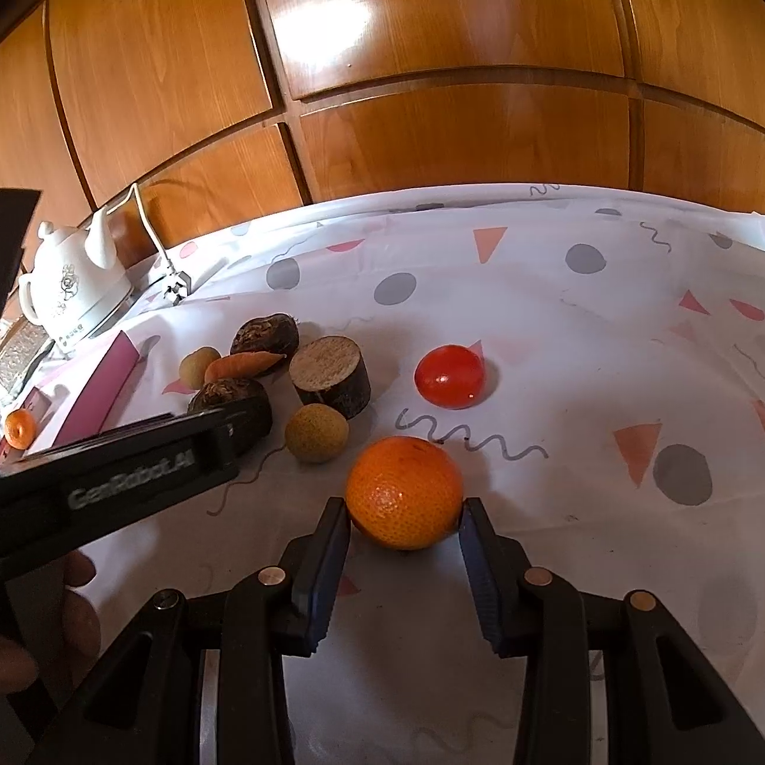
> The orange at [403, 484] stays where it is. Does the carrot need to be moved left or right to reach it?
Right.
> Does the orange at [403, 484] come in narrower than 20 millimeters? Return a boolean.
False
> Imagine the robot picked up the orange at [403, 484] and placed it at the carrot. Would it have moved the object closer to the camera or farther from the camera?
Farther.
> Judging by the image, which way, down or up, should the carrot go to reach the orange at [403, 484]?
Down.
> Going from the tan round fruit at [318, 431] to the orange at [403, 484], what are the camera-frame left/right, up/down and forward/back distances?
Right: 34 millimeters; down: 12 millimeters; back: 44 millimeters.
